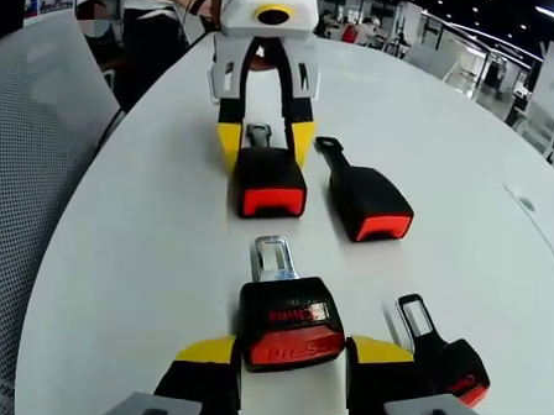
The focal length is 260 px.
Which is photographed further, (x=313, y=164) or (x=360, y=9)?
(x=360, y=9)

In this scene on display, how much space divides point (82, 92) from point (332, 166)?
333 millimetres

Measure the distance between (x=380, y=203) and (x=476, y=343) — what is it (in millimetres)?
139

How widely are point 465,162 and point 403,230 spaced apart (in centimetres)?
29.8

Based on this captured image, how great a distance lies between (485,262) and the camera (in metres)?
0.20

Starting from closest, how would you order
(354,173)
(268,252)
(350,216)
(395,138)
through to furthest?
(268,252) → (350,216) → (354,173) → (395,138)

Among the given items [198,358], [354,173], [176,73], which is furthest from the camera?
[176,73]

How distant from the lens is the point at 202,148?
0.28 meters

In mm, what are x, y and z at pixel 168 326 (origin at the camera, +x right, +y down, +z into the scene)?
(-65, 70, 136)

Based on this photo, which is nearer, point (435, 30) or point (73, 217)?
point (73, 217)

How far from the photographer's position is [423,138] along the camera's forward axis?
15.62 inches

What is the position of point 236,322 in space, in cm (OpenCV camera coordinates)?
(-2.4, 6.8, 14.4)

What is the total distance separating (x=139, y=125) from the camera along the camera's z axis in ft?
1.07

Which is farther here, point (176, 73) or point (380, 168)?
point (176, 73)

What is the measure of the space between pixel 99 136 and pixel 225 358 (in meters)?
0.34

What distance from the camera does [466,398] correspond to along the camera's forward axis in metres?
0.09

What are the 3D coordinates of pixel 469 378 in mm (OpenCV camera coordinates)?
(106, 92, 92)

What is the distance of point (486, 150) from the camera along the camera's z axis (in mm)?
447

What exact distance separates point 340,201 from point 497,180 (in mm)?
369

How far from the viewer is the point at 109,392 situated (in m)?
0.10

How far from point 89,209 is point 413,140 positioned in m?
0.45

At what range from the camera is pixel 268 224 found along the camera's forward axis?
20.7 centimetres

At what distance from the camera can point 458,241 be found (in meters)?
0.22
